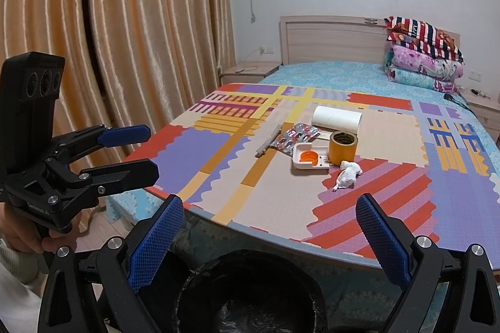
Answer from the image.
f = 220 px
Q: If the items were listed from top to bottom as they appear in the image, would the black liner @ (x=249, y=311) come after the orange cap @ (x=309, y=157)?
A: yes
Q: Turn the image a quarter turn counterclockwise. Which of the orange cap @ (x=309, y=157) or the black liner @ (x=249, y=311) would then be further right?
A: the black liner
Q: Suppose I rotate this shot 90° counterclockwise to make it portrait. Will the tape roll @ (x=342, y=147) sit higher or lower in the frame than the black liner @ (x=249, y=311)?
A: higher
